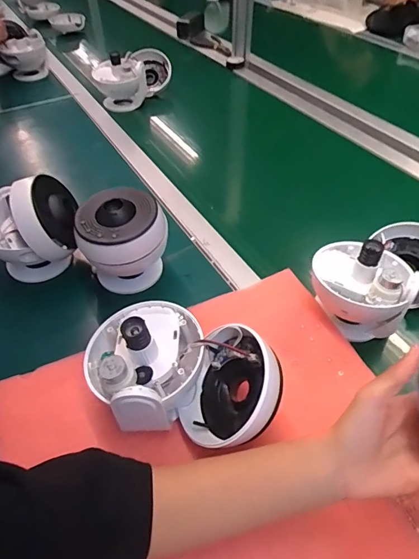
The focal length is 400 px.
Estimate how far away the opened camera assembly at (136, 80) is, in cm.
98.5
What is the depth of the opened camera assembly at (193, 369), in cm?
39.6
